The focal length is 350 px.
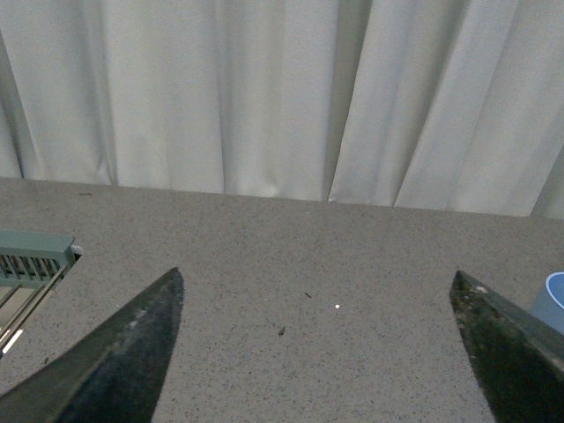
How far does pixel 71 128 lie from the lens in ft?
2.051

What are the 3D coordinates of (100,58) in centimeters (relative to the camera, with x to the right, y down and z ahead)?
(-29.3, -25.5, 56.2)

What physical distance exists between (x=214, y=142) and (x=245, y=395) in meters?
0.425

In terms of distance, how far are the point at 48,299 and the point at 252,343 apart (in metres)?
0.289

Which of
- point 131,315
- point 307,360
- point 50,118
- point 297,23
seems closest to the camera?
point 131,315

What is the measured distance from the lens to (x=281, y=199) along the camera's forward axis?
672 mm

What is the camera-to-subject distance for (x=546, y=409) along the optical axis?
6.9cm

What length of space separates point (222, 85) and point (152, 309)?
0.561 m

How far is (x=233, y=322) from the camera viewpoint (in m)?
0.424

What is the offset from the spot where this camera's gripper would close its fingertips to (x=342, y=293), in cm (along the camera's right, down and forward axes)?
(7.3, 8.2, 37.3)

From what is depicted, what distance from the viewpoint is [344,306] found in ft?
1.495

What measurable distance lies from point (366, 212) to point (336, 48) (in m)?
0.284

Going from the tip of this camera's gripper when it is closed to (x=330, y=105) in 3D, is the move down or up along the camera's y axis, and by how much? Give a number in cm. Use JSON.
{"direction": "up", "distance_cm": 21.0}

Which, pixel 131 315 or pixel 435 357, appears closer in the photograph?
pixel 131 315

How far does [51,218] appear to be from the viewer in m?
0.580

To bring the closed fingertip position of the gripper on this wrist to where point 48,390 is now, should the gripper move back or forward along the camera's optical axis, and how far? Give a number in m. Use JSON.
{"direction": "back", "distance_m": 0.043}

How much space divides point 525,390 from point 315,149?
57.4cm

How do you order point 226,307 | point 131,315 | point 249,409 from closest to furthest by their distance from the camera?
point 131,315 < point 249,409 < point 226,307

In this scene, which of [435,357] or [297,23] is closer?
[435,357]

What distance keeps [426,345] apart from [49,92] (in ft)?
2.265

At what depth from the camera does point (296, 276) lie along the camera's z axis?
1.634 feet

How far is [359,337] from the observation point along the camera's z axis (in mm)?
418

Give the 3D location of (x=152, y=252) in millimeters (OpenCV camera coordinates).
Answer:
(-193, 53, 523)

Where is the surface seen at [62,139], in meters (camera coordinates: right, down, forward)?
(-0.401, -0.141, 0.636)

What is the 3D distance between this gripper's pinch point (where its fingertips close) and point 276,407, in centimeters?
29.2

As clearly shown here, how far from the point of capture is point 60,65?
1.850 ft

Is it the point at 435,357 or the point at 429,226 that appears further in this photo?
the point at 429,226
